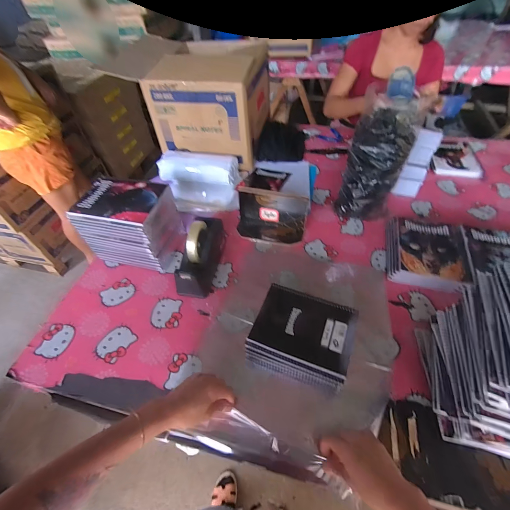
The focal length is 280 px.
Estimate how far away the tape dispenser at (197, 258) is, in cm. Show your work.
Edge pixels: (210, 217), (188, 296)
Physical span ≈ 20.5 cm
Span in pixels = √((210 - 188)² + (296 - 217)²) = 82 px
Distance = focal length × physical span / span in pixels = 280 × 20.5 / 82 = 70.0 cm
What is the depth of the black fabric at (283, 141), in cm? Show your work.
Edge pixels: (256, 144), (305, 144)
Physical span ≈ 19.1 cm
Span in pixels = 305 - 256 = 49 px
Distance = focal length × physical span / span in pixels = 280 × 19.1 / 49 = 109.1 cm
